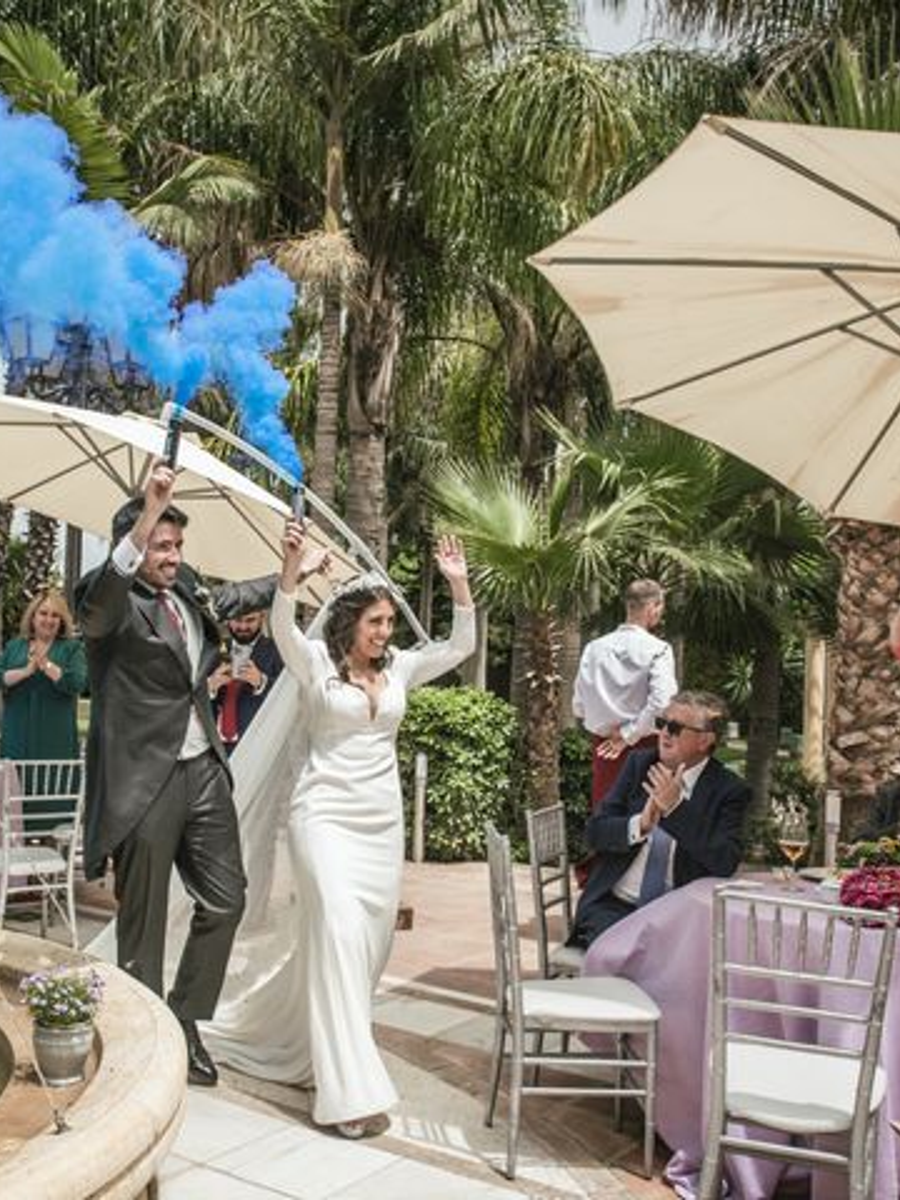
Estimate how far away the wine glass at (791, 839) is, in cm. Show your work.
Edges: (802, 808), (789, 871)
Actual size: about 23.0 cm
Apparent size = sqrt((802 - 789)^2 + (871 - 808)^2) = 64 px
Focal length: about 1350 px
Distance from the camera = focal length * actual size / apparent size = 1350 * 23.0 / 64 = 485.2 cm
